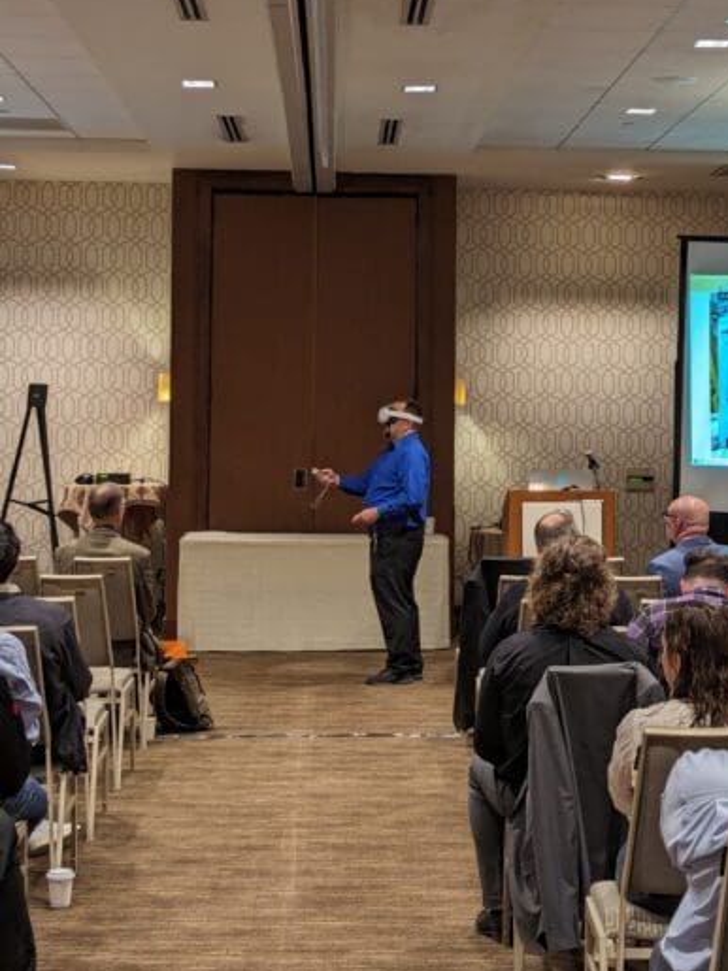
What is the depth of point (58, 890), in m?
5.69
